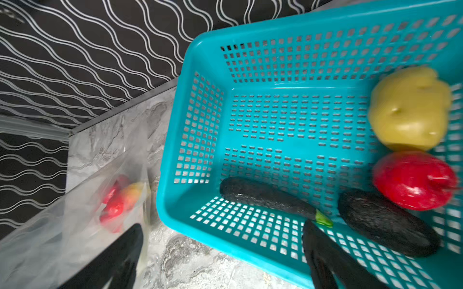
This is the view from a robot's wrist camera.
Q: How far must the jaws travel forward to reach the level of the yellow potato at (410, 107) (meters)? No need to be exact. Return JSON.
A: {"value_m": 0.11}
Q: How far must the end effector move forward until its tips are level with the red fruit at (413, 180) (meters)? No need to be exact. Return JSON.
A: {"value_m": 0.07}
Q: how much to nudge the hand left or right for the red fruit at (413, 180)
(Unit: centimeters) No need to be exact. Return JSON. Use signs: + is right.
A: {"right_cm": 20}
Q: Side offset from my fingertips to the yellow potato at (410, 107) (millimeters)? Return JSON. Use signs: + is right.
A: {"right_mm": 206}
